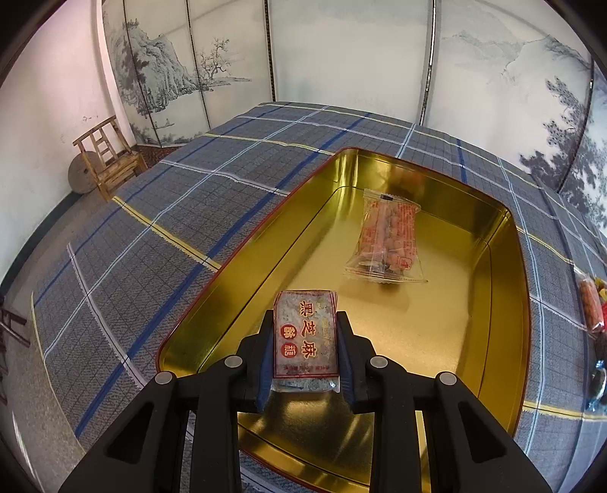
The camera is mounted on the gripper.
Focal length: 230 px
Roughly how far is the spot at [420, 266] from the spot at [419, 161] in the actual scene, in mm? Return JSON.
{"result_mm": 220}

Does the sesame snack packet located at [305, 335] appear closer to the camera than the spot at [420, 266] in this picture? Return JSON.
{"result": true}

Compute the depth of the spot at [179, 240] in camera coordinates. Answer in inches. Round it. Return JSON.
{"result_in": 8}

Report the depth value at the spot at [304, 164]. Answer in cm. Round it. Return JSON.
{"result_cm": 28}

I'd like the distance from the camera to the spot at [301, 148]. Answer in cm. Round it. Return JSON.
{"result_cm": 31}

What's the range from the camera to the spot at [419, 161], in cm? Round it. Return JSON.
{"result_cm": 29}

